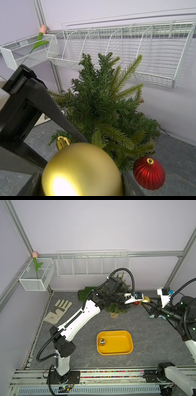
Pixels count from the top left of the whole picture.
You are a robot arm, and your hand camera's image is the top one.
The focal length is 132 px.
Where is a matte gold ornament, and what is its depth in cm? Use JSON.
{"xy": [81, 186], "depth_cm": 7.1}
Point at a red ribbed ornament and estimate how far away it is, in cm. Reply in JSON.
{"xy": [149, 173], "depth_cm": 24.0}
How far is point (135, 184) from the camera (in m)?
0.075
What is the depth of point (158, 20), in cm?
40.2
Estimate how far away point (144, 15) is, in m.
0.422
